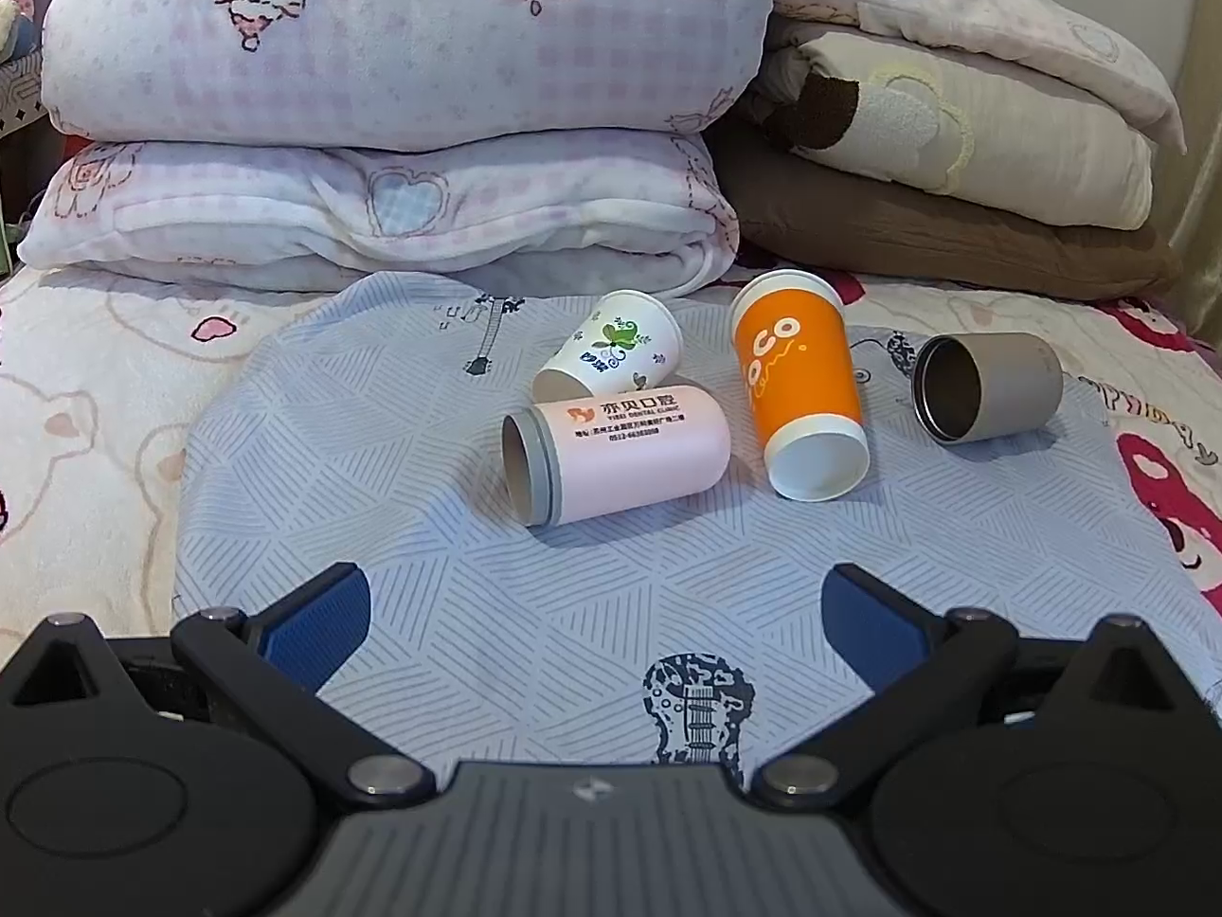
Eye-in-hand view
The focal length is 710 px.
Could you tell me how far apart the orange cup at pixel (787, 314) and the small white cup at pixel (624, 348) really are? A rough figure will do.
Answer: Estimated: 0.11 meters.
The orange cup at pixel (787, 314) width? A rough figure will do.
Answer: It measures about 0.06 meters.
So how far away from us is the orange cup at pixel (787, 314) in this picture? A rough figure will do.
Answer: That's 0.43 meters.
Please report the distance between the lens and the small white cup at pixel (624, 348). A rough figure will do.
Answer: Around 0.42 meters.
